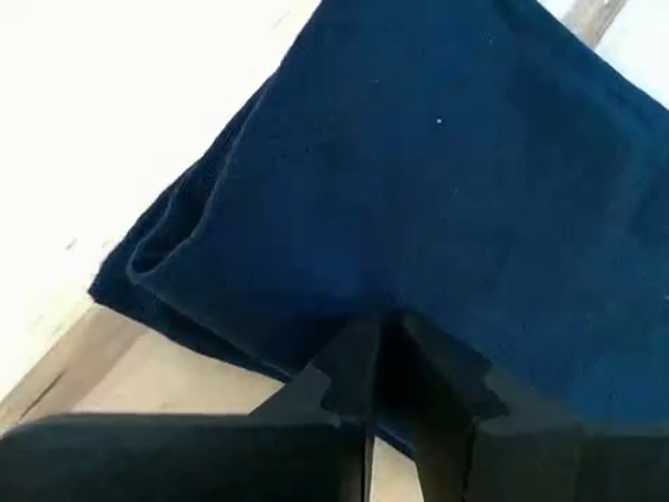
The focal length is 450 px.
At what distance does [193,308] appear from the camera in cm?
9.4

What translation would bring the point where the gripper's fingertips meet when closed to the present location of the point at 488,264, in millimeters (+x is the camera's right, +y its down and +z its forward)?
(26, -17, 0)

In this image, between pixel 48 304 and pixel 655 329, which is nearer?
pixel 48 304

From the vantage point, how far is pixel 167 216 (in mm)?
97

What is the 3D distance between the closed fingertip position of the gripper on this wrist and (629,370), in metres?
0.065

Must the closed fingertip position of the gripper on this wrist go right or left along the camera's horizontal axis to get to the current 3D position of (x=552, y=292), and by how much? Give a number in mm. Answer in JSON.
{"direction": "right", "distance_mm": 43}

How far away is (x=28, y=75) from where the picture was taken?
10.2cm

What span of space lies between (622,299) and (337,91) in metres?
0.090

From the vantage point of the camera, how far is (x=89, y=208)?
0.326 ft

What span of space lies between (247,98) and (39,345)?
0.071m

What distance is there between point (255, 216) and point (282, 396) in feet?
0.152

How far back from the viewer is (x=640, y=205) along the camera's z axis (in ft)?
0.391

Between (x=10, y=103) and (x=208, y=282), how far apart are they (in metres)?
0.060

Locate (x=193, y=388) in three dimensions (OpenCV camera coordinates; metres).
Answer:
(-0.031, 0.030, 0.097)

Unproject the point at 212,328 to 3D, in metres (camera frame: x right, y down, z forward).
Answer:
(-0.026, 0.016, 0.095)

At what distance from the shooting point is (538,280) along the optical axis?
0.366 ft

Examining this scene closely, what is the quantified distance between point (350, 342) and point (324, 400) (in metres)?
0.023

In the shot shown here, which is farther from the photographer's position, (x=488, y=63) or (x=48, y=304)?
(x=488, y=63)

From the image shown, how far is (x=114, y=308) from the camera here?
0.094 metres

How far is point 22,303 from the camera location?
9.4 cm

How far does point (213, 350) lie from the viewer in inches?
3.83

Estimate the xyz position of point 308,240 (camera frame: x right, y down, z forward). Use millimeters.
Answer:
(-6, -2, 101)

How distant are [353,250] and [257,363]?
0.108 ft

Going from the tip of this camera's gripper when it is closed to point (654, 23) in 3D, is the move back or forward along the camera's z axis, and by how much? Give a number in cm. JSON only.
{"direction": "forward", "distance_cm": 2.7}

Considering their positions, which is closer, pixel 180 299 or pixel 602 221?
pixel 180 299
